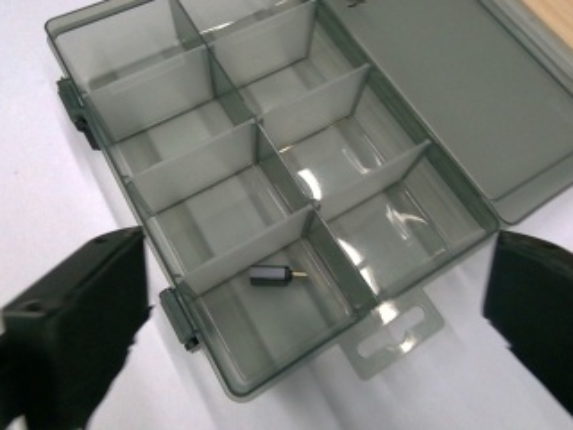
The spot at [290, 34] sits 8.4 inches from the camera.
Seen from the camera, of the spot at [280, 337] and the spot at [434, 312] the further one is the spot at [280, 337].
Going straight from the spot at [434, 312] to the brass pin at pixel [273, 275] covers 2.8 inches.
